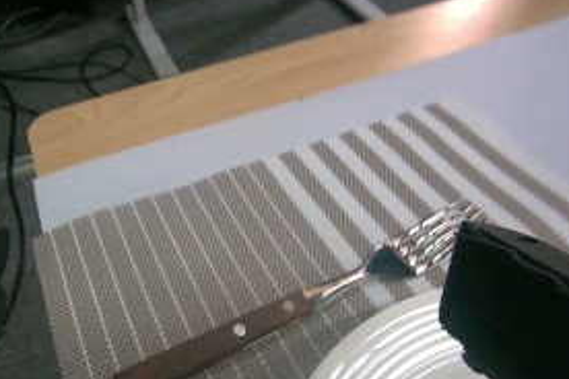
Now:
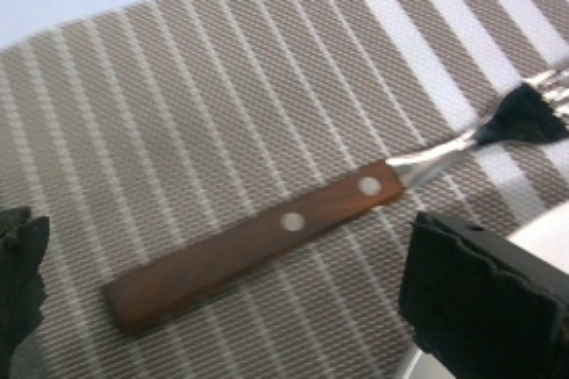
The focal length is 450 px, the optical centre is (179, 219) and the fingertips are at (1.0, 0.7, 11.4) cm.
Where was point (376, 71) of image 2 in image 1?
[295, 235]
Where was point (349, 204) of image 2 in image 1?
[276, 317]
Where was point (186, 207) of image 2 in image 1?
[172, 324]
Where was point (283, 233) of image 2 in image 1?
[234, 337]
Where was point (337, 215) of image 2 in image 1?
[268, 324]
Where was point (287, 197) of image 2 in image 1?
[238, 316]
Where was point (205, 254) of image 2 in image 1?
[182, 351]
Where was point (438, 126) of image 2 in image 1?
[336, 268]
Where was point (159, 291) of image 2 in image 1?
[152, 376]
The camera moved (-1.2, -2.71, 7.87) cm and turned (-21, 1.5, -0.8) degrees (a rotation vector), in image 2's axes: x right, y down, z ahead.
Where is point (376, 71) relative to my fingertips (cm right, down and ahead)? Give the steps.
Match in image 1: (295, 235)
Lens distortion: small
With the camera's turn undone = (295, 235) rotated by (21, -1.5, 0.8) degrees = (289, 67)
Shift in x = 289 − 376 = -87 px
Pixels from centre = 289 − 179 = 110 px
Depth = (focal length × move right − pixels from centre × move ahead) / shift = (450 × (-1.2) − 110 × 7.87) / (-87) = (-540 − 865.7) / (-87) = -1405.7 / (-87) = 16.2 cm
Right of the camera = (x − centre x) × depth / focal length = (376 − 179) × 16.2 / 450 = 7.1 cm
Down from the camera = (y − centre y) × depth / focal length = (71 − 219) × 16.2 / 450 = -5.3 cm
From the fingertips = (right, down, depth) − fingertips = (7.1, -5.3, 16.2) − (1.0, 0.7, 11.4) = (6.1, -6.0, 4.8) cm
If I closed now, would that point be between the fingertips? no
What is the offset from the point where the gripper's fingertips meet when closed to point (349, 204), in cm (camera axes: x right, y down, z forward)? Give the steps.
Match in image 1: (276, 317)
Lens distortion: small
With the camera's turn undone = (276, 317) rotated by (21, -1.5, 0.8) degrees = (262, 151)
Shift in x = 262 − 349 = -87 px
Pixels from centre = 262 − 179 = 83 px
Depth = (focal length × move right − pixels from centre × move ahead) / shift = (450 × (-1.2) − 83 × 7.87) / (-87) = (-540 − 653.21) / (-87) = -1193.21 / (-87) = 13.7 cm
Right of the camera = (x − centre x) × depth / focal length = (349 − 179) × 13.7 / 450 = 5.2 cm
Down from the camera = (y − centre y) × depth / focal length = (204 − 219) × 13.7 / 450 = -0.5 cm
From the fingertips = (right, down, depth) − fingertips = (5.2, -0.5, 13.7) − (1.0, 0.7, 11.4) = (4.2, -1.2, 2.3) cm
If I closed now, would that point be between the fingertips? no
